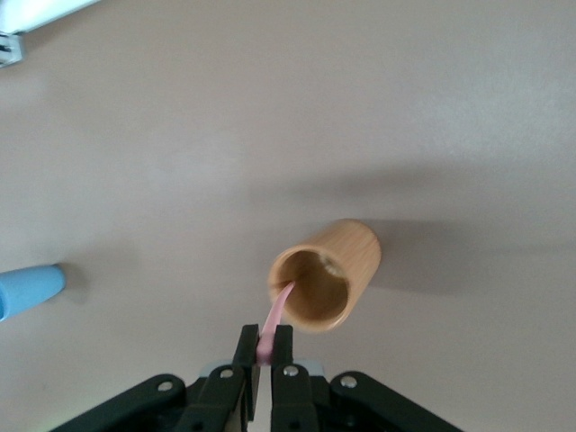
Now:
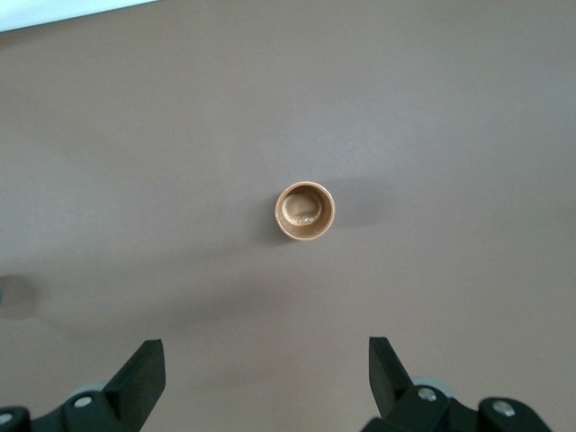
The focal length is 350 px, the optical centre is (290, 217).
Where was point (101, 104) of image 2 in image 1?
[129, 99]
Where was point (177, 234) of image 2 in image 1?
[199, 256]
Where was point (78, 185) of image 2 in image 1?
[113, 188]
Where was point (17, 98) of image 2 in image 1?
[65, 92]
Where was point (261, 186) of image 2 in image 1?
[293, 215]
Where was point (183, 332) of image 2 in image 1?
[203, 361]
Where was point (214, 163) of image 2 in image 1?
[240, 178]
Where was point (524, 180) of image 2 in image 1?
out of view
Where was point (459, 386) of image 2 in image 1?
out of view
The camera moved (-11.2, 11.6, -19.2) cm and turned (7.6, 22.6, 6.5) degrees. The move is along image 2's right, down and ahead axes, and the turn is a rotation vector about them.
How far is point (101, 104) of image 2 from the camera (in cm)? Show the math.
In image 1: (129, 99)
Lens distortion: small
With the camera's turn undone = (129, 99) rotated by (-7.6, -22.6, -6.5) degrees = (-92, 152)
Parallax in x = -92 - 101 = -193 px
Pixels from centre = -92 - 290 = -382 px
Depth = (focal length * move right - pixels from centre * move ahead) / parallax = (350 * (-11.2) - (-382) * (-19.2)) / (-193) = (-3920 - 7334.4) / (-193) = -11254.4 / (-193) = 58.3 cm
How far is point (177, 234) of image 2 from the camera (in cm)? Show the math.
In image 1: (199, 256)
Lens distortion: small
With the camera's turn undone = (199, 256) rotated by (-7.6, -22.6, -6.5) degrees = (29, 340)
Parallax in x = 29 - 177 = -148 px
Pixels from centre = 29 - 290 = -261 px
Depth = (focal length * move right - pixels from centre * move ahead) / parallax = (350 * (-11.2) - (-261) * (-19.2)) / (-148) = (-3920 - 5011.2) / (-148) = -8931.2 / (-148) = 60.3 cm
